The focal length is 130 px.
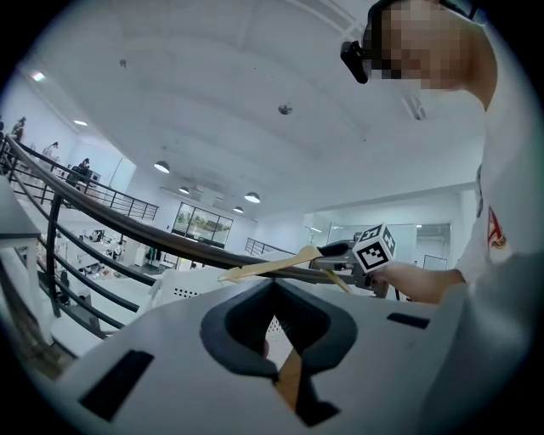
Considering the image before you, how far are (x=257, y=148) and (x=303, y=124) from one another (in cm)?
159.1

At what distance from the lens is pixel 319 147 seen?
114.96 inches

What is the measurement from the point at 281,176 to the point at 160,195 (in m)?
6.38

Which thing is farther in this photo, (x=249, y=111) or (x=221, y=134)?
(x=221, y=134)

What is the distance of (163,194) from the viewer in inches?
222.15

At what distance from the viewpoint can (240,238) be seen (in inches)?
266.12

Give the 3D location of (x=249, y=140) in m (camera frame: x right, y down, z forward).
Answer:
(-0.614, -2.158, 3.299)

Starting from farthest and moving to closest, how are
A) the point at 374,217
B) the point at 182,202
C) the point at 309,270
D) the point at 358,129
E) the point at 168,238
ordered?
1. the point at 182,202
2. the point at 374,217
3. the point at 358,129
4. the point at 309,270
5. the point at 168,238

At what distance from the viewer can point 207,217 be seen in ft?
20.89

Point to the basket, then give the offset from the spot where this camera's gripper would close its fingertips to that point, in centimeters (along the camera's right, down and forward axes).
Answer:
(183,284), offset (-28.5, 15.9, 22.2)

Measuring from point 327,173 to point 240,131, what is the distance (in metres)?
2.53

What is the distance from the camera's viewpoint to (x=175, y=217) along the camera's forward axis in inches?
231.77

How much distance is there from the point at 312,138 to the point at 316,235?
3093 millimetres

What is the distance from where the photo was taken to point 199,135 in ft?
10.84

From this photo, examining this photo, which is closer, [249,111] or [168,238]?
[168,238]

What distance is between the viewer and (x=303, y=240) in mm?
3575

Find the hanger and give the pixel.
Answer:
(272, 268)

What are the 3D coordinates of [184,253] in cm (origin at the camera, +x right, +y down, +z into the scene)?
(-35.7, 15.3, 46.4)

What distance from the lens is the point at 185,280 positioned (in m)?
0.34
